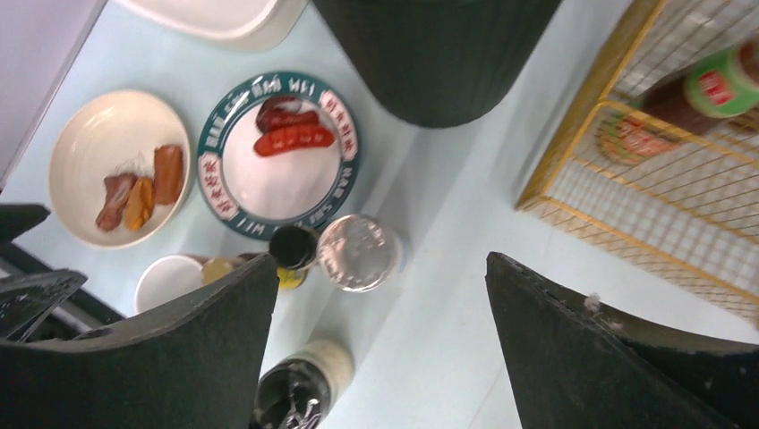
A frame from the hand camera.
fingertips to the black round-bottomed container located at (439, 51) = 0.16 m.
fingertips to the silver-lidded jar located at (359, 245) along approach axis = 0.08 m.
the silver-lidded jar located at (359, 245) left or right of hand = Left.
